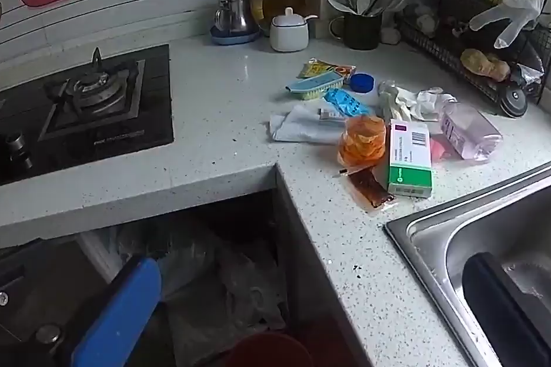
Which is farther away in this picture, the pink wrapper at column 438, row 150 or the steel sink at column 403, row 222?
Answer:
pink wrapper
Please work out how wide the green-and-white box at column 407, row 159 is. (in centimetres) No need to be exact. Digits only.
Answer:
6
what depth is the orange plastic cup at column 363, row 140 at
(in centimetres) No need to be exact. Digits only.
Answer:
46
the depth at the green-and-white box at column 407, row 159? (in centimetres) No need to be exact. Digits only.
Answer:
46
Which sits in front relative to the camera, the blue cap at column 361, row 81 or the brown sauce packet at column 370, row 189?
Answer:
brown sauce packet
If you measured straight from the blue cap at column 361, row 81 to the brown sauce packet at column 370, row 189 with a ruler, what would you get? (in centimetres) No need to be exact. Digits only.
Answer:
27
